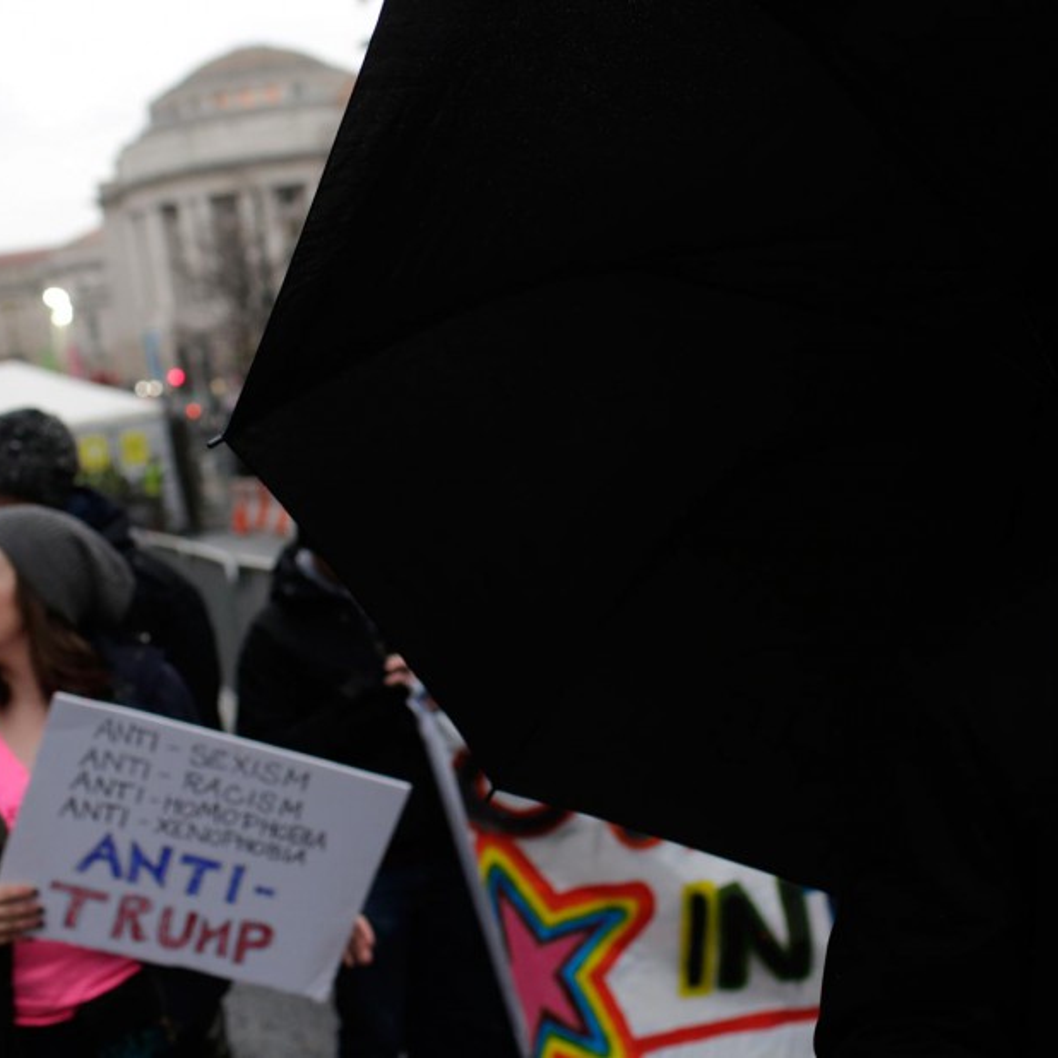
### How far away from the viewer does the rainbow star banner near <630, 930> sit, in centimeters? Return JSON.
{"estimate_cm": 359.5}

